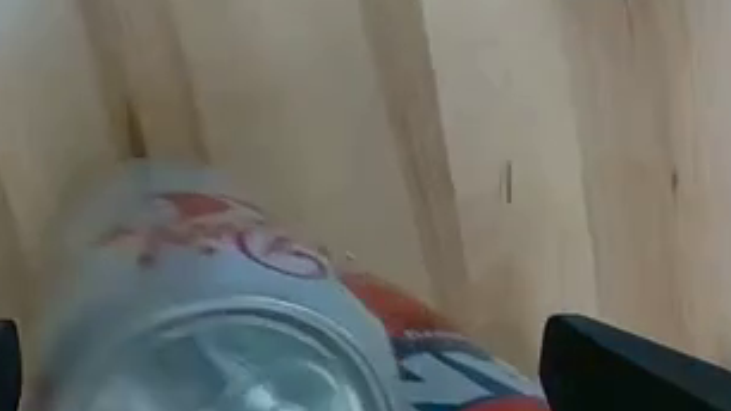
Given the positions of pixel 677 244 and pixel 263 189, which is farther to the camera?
pixel 677 244

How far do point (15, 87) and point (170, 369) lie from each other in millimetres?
129

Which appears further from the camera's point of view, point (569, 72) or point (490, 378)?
point (569, 72)

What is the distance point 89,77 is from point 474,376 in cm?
12.9

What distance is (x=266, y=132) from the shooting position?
22.7 cm

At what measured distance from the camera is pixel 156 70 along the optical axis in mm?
213

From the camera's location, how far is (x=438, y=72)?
24.3 centimetres

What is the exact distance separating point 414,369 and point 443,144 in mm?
104

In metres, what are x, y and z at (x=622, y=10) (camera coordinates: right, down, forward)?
(0.078, -0.061, 0.262)

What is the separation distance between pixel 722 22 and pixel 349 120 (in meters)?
0.13

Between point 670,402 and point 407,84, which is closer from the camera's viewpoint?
point 670,402

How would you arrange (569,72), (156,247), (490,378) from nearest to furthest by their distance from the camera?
(156,247), (490,378), (569,72)

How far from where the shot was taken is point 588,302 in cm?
27.7

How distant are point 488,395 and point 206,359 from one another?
63 mm

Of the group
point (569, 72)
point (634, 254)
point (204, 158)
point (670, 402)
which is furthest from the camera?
point (634, 254)

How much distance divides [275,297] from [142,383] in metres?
0.02

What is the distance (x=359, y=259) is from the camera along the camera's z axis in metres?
0.24

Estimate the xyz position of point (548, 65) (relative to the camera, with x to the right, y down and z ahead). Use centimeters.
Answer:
(5.5, -4.3, 25.5)

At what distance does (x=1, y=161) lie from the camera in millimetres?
202

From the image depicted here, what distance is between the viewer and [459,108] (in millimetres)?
248

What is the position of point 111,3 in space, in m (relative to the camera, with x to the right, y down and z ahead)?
(-0.070, -0.056, 0.205)

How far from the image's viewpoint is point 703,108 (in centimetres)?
27.9

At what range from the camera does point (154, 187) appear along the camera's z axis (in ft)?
0.59
